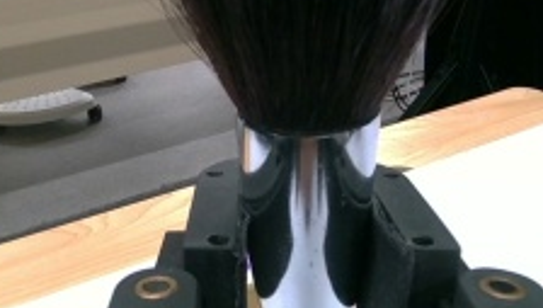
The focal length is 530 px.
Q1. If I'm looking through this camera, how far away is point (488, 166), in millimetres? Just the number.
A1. 433

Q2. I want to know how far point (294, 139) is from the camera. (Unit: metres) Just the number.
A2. 0.080

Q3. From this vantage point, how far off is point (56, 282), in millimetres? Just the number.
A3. 352

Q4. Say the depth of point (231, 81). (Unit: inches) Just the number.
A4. 3.1

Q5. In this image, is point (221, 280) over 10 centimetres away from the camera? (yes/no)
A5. No

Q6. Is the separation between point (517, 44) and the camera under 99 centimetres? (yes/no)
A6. No

